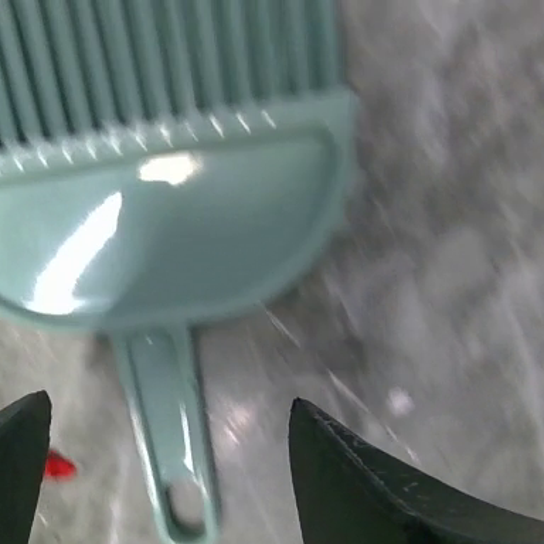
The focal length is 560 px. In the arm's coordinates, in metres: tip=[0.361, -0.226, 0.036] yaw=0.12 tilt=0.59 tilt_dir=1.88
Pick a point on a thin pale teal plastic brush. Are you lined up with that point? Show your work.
Thin pale teal plastic brush: pixel (133, 170)
Going straight down, the gripper lands at: (180, 380)
Offset right in the image: about -0.013 m
Offset up in the image: about 0.062 m
Image right, in the arm's axes = (cos(yaw), sin(yaw)) = (cos(0.12), sin(0.12)) = (0.993, 0.120)
Image up, in the arm's axes = (-sin(yaw), cos(yaw)) = (-0.120, 0.993)
Move = offset right * image right + offset up * image up = -0.013 * (0.993, 0.120) + 0.062 * (-0.120, 0.993) = (-0.020, 0.060) m
Goal = tip + move = (0.361, -0.226) + (-0.020, 0.060) = (0.341, -0.166) m
Length of the move = sqrt((-0.020)^2 + 0.060^2) = 0.063 m
Lined up (within 0.02 m)? 0.063 >= 0.02, so no
